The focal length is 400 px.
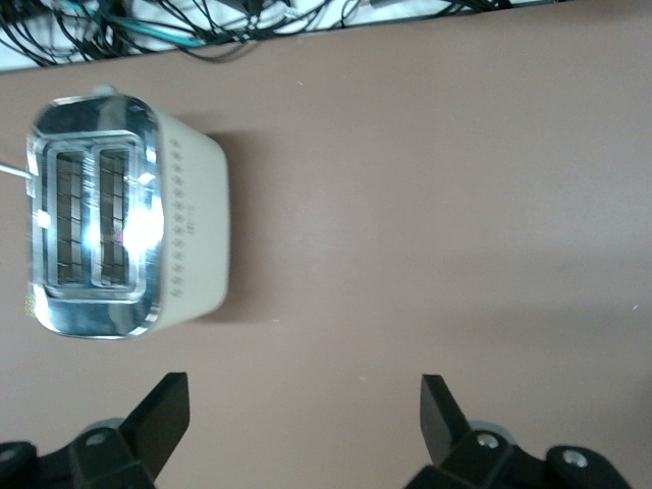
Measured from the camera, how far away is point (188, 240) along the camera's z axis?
435 mm

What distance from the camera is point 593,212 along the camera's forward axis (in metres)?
0.47

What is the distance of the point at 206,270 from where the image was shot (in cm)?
47.6

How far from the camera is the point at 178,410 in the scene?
14.2 centimetres

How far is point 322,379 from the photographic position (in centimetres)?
53.4

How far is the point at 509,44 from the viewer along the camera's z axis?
1.607ft

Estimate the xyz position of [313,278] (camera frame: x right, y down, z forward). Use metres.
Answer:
(-0.022, 0.040, 0.536)

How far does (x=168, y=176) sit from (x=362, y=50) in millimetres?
307

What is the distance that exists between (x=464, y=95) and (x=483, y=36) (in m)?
0.08

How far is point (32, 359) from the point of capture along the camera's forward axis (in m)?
0.62

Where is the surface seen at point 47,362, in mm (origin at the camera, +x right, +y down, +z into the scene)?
(-444, 178, 616)

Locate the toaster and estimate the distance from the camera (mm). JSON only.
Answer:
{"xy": [183, 234], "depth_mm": 425}

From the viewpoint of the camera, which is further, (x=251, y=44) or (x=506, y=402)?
(x=251, y=44)

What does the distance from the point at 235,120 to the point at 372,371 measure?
39.3 cm

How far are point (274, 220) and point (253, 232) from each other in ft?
0.12

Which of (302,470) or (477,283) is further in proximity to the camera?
(302,470)

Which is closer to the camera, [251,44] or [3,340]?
[251,44]

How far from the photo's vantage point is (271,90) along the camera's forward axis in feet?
1.79
